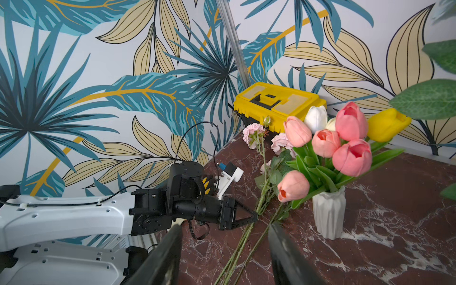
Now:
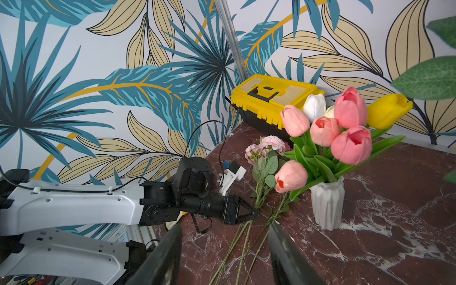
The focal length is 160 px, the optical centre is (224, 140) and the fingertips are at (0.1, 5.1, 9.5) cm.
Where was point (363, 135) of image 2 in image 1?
[364, 148]
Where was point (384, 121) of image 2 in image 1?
[384, 134]
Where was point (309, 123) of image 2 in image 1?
[311, 134]
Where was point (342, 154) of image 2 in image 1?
[343, 166]
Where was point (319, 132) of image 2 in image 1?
[320, 144]
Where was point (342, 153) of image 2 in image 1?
[342, 165]
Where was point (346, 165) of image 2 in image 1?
[347, 176]
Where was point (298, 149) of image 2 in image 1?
[300, 159]
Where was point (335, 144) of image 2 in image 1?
[336, 156]
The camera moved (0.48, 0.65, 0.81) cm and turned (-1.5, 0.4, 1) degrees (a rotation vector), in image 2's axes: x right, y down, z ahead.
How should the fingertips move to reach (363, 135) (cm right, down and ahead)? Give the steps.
In image 1: (364, 148)
Lens distortion: small
Corrected for the turn = (364, 148) rotated by (1.5, -0.4, -1) degrees = (362, 141)
Shift in y = 141 - 135 = 6 px, too small to triangulate
Estimated depth ≈ 17.4 cm
Right of the camera = (x - centre x) * depth / focal length = (363 - 224) * 17.4 / 160 = 15.1 cm
Down from the camera = (y - centre y) * depth / focal length = (135 - 140) * 17.4 / 160 = -0.5 cm
From the fingertips = (right, down, depth) - fingertips = (15.1, -0.5, 17.4) - (0.1, 5.1, 9.5) = (15.0, -5.6, 7.9) cm
If I closed now, would that point be between the fingertips? no
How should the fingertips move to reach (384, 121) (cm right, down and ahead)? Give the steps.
In image 1: (384, 134)
Lens distortion: small
Corrected for the turn = (384, 134) rotated by (1.5, -0.4, -1) degrees = (382, 127)
Shift in y = 127 - 121 = 6 px, too small to triangulate
Estimated depth ≈ 20.3 cm
Right of the camera ≈ 20.4 cm
Down from the camera ≈ -2.2 cm
From the fingertips = (right, down, depth) - fingertips = (20.4, -2.2, 20.3) - (0.1, 5.1, 9.5) = (20.3, -7.3, 10.8) cm
If I closed now, would that point be between the fingertips? no
